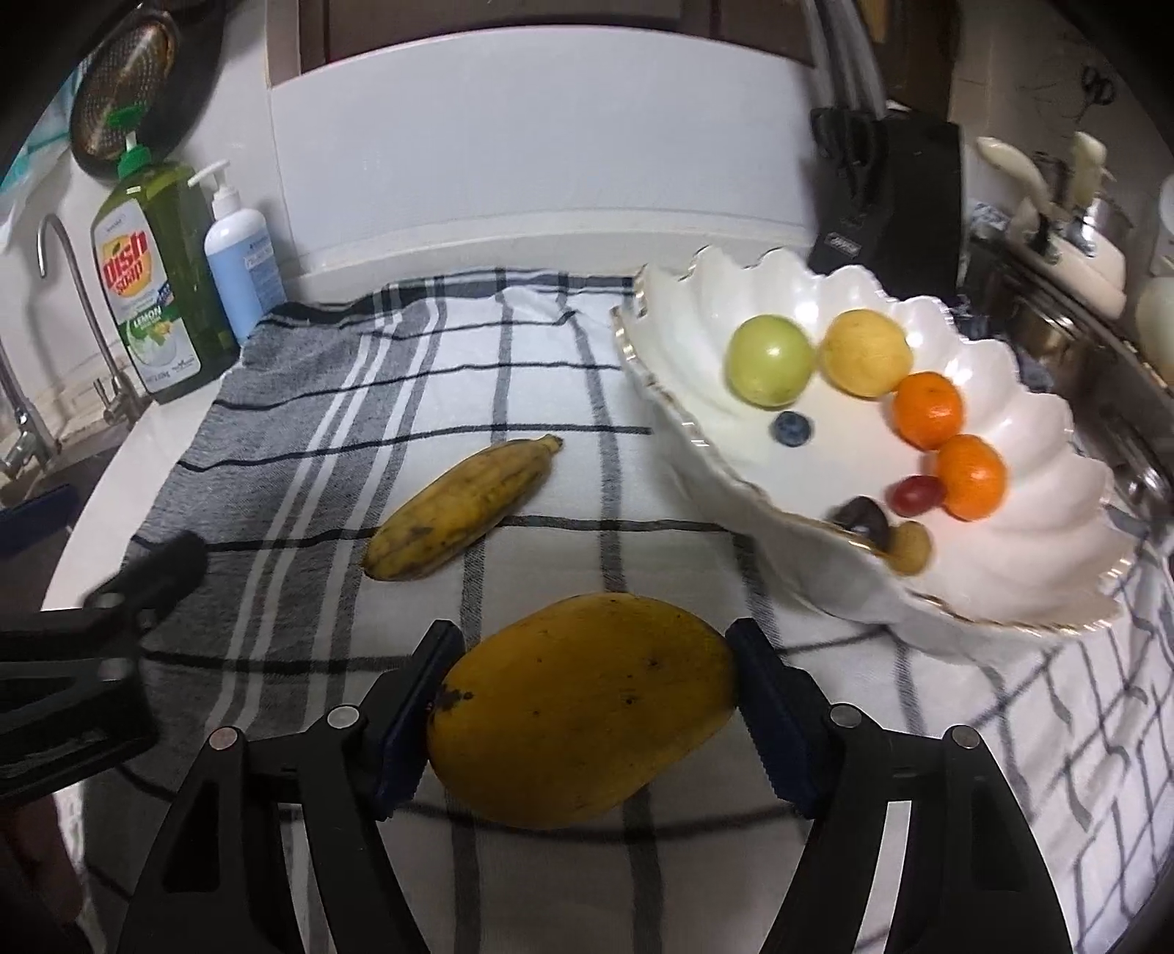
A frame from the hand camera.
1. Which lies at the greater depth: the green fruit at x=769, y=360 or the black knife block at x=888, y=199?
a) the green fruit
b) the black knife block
b
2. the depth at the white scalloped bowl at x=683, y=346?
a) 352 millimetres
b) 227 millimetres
b
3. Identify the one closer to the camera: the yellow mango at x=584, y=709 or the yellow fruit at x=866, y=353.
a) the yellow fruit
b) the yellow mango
b
